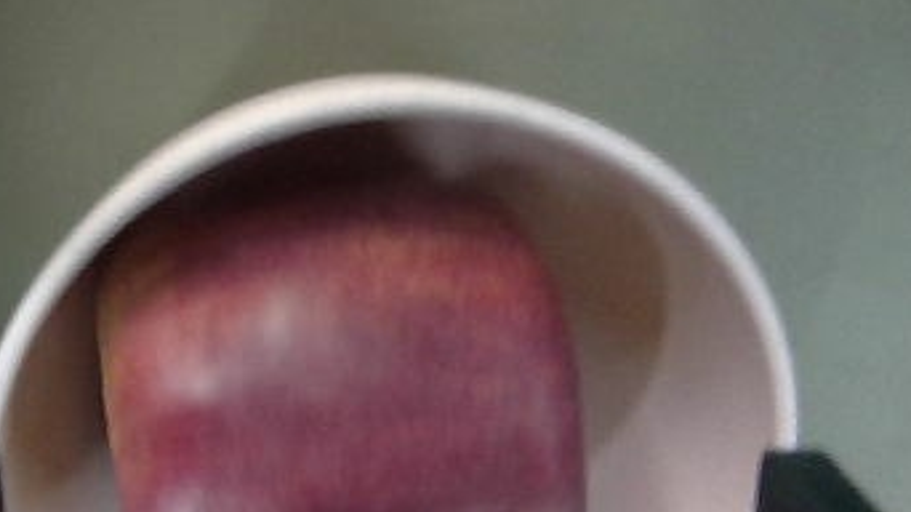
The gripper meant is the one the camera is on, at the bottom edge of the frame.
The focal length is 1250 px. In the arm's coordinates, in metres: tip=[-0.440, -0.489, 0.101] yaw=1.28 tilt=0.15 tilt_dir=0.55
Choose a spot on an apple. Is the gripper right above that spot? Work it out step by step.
Apple: at (336, 366)
Going straight down, the gripper lands at: (373, 483)
Offset right in the image ≈ -0.003 m
Offset up in the image ≈ 0.015 m
Image right, in the arm's axes = (cos(yaw), sin(yaw)) = (cos(1.28), sin(1.28)) = (0.287, 0.958)
Image up, in the arm's axes = (-sin(yaw), cos(yaw)) = (-0.958, 0.287)
Move = offset right × image right + offset up × image up = -0.003 × (0.287, 0.958) + 0.015 × (-0.958, 0.287) = (-0.015, 0.001) m
New position = tip + move = (-0.440, -0.489) + (-0.015, 0.001) = (-0.455, -0.488) m
Distance to move = √((-0.015)² + 0.001²) = 0.015 m
Lined up (within 0.02 m)? 0.015 < 0.02, so yes
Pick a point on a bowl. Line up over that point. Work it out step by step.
Bowl: at (669, 305)
Going straight down, the gripper lands at: (373, 483)
Offset right in the image ≈ 0.052 m
Offset up in the image ≈ 0.008 m
Image right, in the arm's axes = (cos(yaw), sin(yaw)) = (cos(1.28), sin(1.28)) = (0.287, 0.958)
Image up, in the arm's axes = (-sin(yaw), cos(yaw)) = (-0.958, 0.287)
Move = offset right × image right + offset up × image up = 0.052 × (0.287, 0.958) + 0.008 × (-0.958, 0.287) = (0.007, 0.052) m
New position = tip + move = (-0.440, -0.489) + (0.007, 0.052) = (-0.433, -0.437) m
Distance to move = √(0.007² + 0.052²) = 0.052 m
Lined up before moving (within 0.02 m)? 0.052 ≥ 0.02, so no
